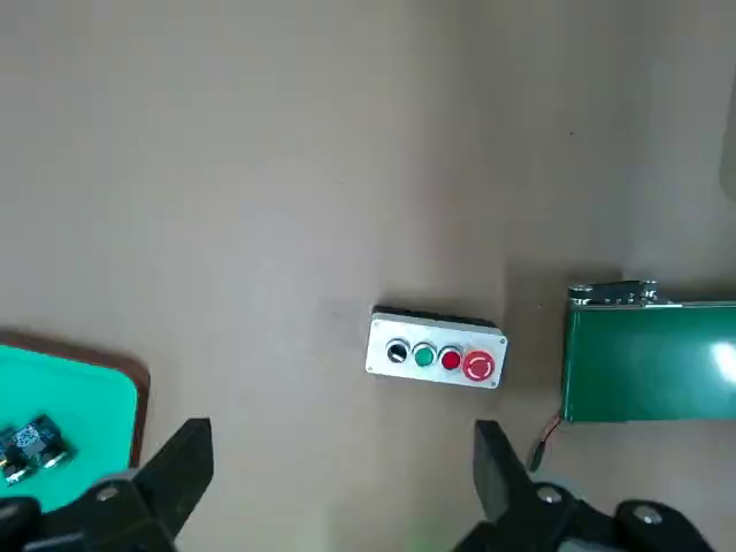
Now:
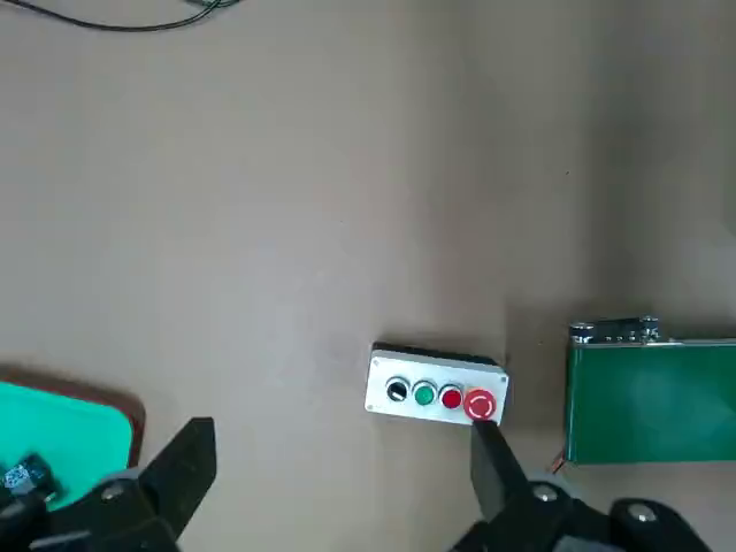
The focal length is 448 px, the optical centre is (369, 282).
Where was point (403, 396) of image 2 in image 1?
[403, 357]
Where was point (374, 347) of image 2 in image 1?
[374, 310]
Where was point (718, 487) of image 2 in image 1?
[708, 443]
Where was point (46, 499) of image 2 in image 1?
[58, 458]
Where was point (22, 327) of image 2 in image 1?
[24, 292]
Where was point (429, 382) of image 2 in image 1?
[429, 344]
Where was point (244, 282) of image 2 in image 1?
[243, 246]
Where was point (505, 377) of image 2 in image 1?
[504, 339]
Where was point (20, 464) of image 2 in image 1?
[29, 424]
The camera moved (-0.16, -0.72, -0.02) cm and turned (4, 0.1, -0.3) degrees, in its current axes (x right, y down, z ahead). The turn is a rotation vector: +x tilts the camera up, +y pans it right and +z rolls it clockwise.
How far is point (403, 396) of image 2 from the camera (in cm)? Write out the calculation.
Same point in image 1: (403, 357)
Lens distortion: small
Without the rotation = (403, 357) rotated by (-4, -0.1, 0.3) degrees = (402, 390)
Parallax in y = 390 - 396 = -6 px, too small to triangulate
Depth: about 53.1 cm
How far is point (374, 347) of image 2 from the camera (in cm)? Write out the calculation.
Same point in image 1: (374, 310)
Lens distortion: small
Without the rotation = (374, 310) rotated by (-4, -0.1, 0.3) degrees = (373, 342)
Parallax in y = 342 - 347 = -5 px, too small to triangulate
Depth: about 60.8 cm
